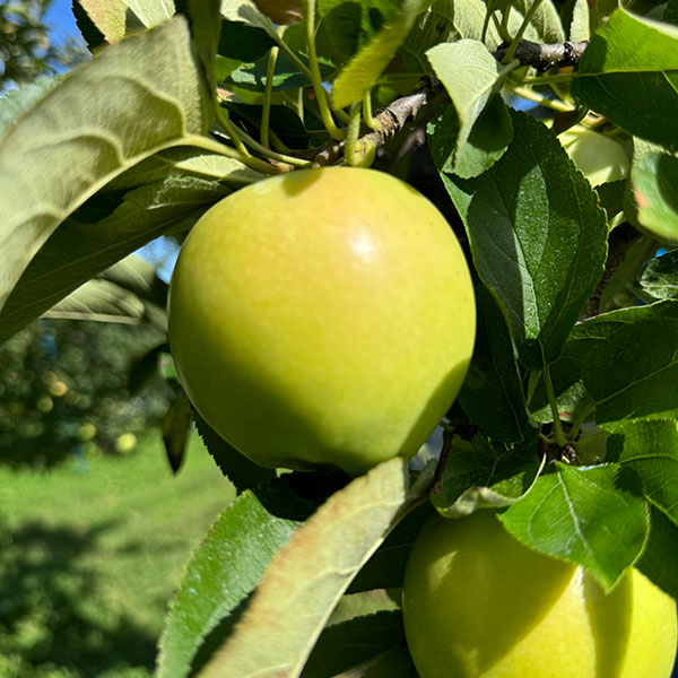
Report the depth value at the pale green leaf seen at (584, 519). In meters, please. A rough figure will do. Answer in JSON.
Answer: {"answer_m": 0.33}
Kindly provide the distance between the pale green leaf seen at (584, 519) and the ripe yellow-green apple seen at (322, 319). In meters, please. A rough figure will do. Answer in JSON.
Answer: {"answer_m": 0.09}
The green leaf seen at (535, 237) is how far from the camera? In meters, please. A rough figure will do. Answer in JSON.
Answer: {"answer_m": 0.35}
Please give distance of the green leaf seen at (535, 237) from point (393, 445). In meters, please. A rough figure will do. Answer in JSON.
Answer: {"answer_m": 0.07}
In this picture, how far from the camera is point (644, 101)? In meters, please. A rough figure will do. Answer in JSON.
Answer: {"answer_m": 0.35}
